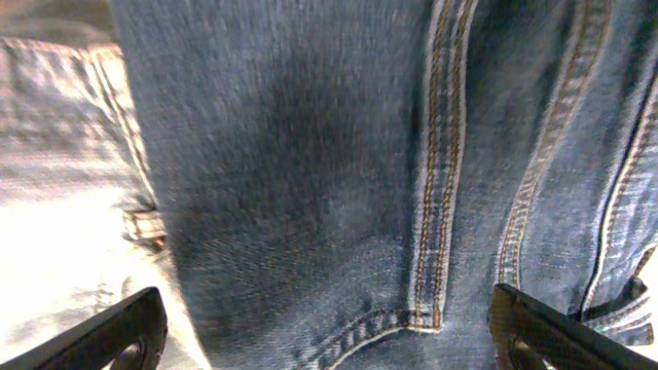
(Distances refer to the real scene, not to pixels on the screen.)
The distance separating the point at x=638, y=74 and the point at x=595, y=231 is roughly 6.2 cm.
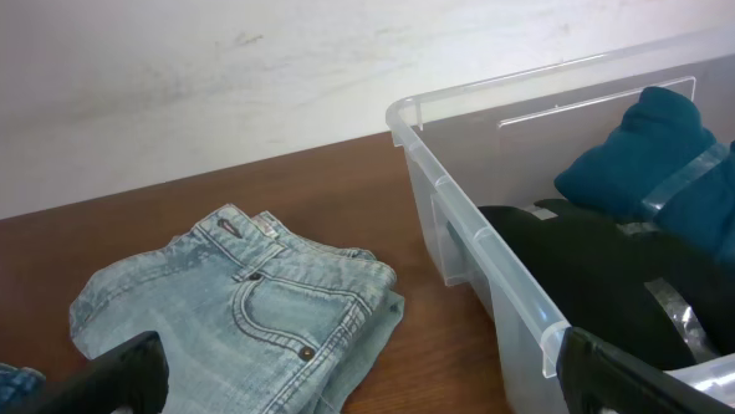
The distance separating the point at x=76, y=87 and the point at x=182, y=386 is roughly 48.7 cm.
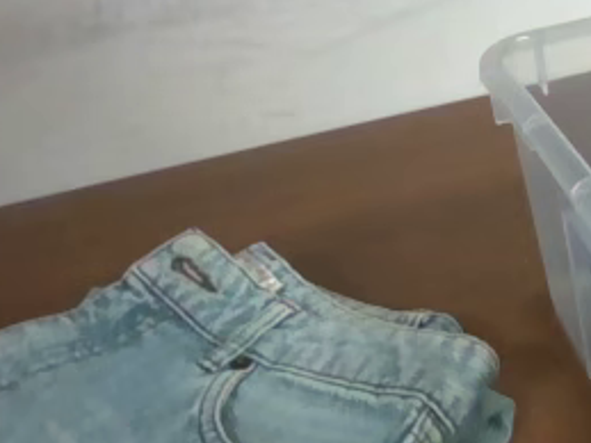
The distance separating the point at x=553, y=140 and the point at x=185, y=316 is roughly 20.0 cm.
